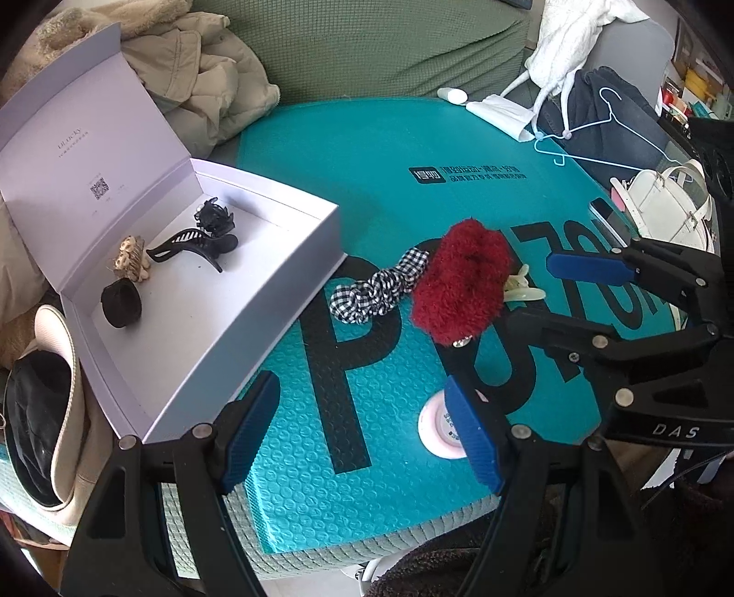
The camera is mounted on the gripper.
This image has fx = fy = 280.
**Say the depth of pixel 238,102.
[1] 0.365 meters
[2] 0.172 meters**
1

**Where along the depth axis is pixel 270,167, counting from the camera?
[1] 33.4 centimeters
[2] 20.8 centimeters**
1

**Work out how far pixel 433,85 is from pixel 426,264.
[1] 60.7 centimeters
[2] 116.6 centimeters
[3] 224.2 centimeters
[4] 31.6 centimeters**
1

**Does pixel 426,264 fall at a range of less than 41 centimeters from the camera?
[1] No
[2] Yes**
2

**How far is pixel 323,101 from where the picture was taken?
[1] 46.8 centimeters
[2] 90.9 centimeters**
1

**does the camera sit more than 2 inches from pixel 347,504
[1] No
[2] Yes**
2

